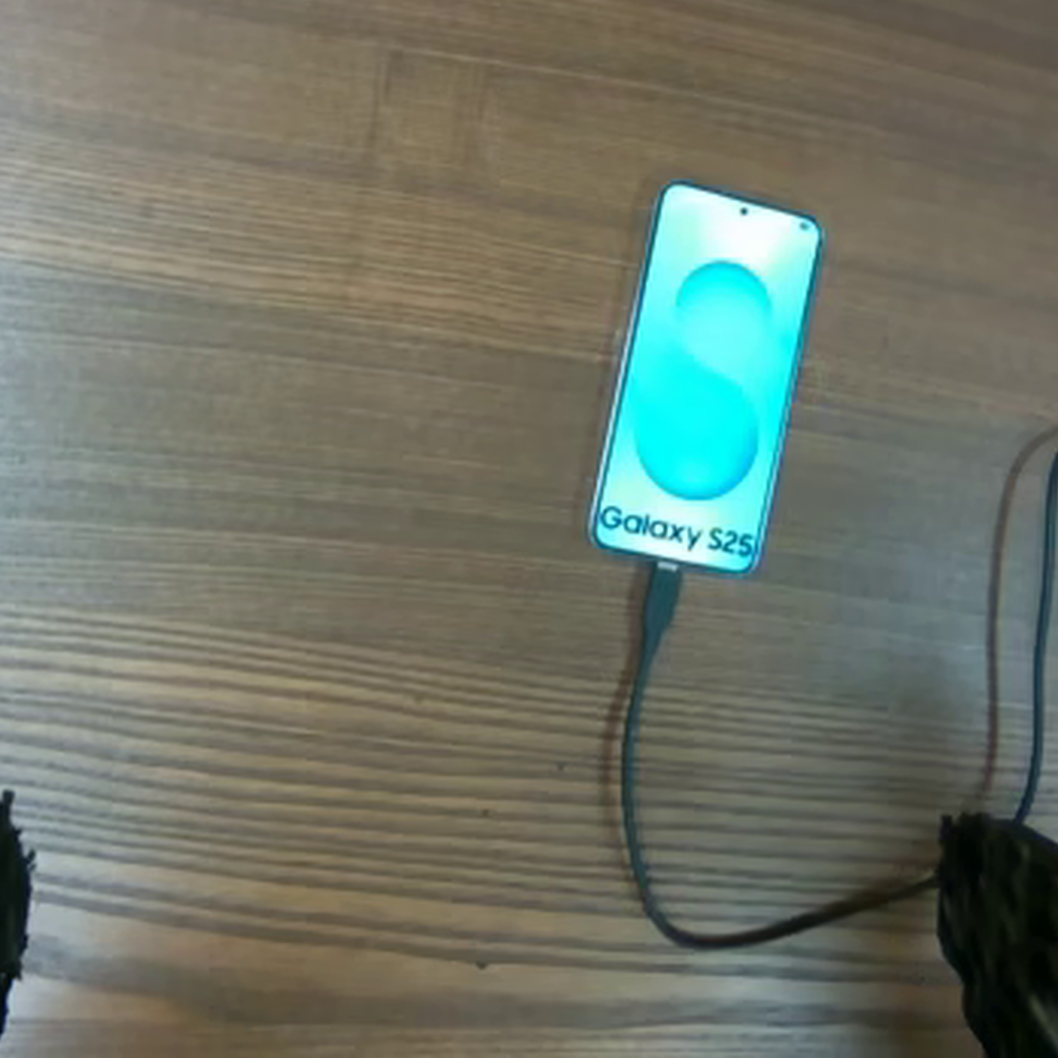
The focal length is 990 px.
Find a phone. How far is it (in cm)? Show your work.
Position in the image: (713, 356)
Edges: (671, 558), (743, 202)
Size in pixels = √((743 − 671)² + (558 − 202)²) = 363 px
True size ≈ 14.4 cm
Distance from the camera = focal length × true size / size in pixels = 990 × 14.4 / 363 = 39.3 cm
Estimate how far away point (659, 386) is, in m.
0.387
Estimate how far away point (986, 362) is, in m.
0.419
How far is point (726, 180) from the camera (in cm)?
39.3
